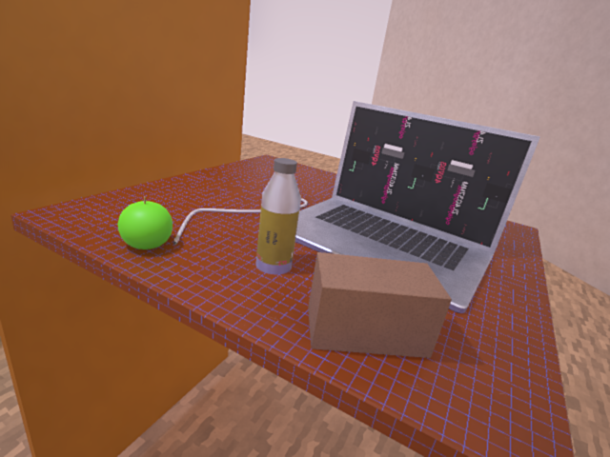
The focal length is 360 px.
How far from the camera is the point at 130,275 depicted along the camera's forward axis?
46.7cm

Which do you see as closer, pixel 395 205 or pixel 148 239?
pixel 148 239

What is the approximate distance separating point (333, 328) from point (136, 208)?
317 millimetres

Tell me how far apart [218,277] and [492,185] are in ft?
1.600

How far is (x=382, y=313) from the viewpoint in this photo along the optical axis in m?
0.374

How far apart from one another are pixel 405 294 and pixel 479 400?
124 millimetres

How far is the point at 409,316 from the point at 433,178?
0.388m

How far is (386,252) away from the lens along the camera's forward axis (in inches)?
23.64

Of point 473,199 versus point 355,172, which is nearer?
point 473,199

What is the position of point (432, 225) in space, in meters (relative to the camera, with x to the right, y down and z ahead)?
(0.247, -0.006, 0.707)

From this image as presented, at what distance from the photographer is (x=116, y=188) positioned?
0.845 m

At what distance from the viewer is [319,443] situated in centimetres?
127.3

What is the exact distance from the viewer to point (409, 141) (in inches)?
27.62

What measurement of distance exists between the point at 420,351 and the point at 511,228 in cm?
57.1

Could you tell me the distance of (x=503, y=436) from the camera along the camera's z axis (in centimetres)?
32.3

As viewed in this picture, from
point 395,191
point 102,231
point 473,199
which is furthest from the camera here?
point 395,191

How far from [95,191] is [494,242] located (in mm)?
819

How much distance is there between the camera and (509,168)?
618mm

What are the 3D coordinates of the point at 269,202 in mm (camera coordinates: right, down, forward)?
(-47, -34, 476)

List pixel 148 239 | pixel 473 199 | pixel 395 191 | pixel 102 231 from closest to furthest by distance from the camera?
pixel 148 239 → pixel 102 231 → pixel 473 199 → pixel 395 191

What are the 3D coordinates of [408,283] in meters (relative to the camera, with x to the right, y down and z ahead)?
(0.109, 0.058, 0.386)

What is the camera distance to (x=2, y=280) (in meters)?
0.691

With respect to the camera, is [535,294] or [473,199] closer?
[535,294]
